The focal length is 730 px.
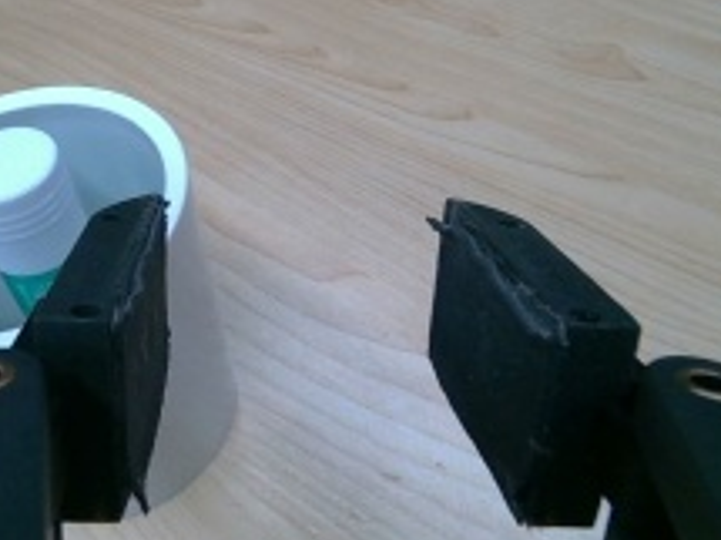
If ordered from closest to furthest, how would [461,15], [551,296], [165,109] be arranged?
[551,296] < [165,109] < [461,15]

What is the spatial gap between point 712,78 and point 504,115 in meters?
0.089

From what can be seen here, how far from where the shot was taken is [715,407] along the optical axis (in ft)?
0.238

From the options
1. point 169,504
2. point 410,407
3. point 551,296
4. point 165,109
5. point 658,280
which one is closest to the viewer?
point 551,296

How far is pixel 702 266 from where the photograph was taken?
26.8 cm

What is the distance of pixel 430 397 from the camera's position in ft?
0.774

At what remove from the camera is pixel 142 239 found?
0.089 metres

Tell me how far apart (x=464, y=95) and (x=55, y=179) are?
0.215 metres

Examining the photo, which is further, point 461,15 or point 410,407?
point 461,15

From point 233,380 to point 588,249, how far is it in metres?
0.134

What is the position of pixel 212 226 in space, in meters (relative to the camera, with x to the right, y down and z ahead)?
(-0.059, -0.017, 0.282)

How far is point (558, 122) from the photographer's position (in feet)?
1.034

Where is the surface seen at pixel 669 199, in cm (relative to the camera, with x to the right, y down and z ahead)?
(11.1, -2.6, 28.7)

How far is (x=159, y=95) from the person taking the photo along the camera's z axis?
1.098ft

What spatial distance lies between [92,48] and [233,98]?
0.094 metres

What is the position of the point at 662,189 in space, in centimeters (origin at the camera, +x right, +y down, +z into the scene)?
(11.0, -3.1, 29.1)

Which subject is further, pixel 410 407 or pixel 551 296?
pixel 410 407

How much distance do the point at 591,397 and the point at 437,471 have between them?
0.148m

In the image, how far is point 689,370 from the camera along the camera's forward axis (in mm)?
78

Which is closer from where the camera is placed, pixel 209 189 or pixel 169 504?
pixel 169 504

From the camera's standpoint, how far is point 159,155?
0.563 feet

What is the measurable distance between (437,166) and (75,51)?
7.94 inches

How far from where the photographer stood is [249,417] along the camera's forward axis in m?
0.231
